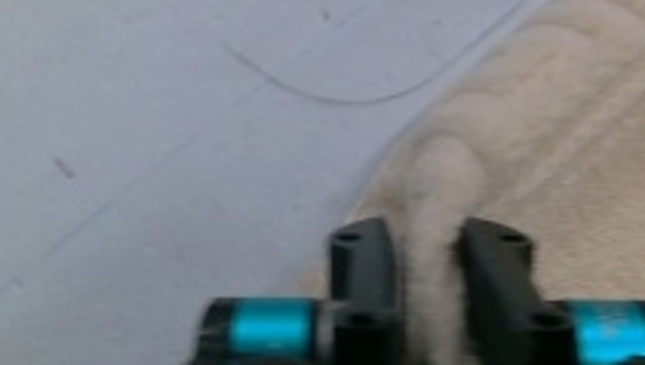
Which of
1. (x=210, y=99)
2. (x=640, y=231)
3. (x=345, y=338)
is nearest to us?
(x=345, y=338)

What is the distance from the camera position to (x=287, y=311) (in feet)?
0.272

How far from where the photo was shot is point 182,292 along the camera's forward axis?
120 mm

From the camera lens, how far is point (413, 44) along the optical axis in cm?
15.2

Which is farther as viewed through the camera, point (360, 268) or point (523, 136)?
point (523, 136)

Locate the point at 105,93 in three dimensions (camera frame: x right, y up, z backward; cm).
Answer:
(-4.4, 1.8, -14.1)

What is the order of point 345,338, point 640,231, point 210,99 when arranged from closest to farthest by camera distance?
1. point 345,338
2. point 640,231
3. point 210,99

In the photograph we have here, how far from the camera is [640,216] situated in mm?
120

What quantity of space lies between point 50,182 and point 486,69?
88mm

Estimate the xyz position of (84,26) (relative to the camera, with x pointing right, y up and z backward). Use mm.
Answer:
(-50, 33, -149)

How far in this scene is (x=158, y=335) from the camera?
4.59 inches

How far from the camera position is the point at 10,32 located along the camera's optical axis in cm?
14.7

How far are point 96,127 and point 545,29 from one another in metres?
0.095

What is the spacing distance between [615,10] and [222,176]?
0.304 feet

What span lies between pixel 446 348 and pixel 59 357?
2.60 inches

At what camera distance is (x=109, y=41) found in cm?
14.7

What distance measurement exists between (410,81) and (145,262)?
0.067 metres

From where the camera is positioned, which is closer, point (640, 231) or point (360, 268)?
point (360, 268)

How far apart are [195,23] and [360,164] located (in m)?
0.050

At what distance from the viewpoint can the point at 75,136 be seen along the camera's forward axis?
0.135m

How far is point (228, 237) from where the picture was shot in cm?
12.6

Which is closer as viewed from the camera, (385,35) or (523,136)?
(523,136)

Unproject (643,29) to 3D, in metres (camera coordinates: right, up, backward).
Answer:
(0.070, 0.033, -0.144)
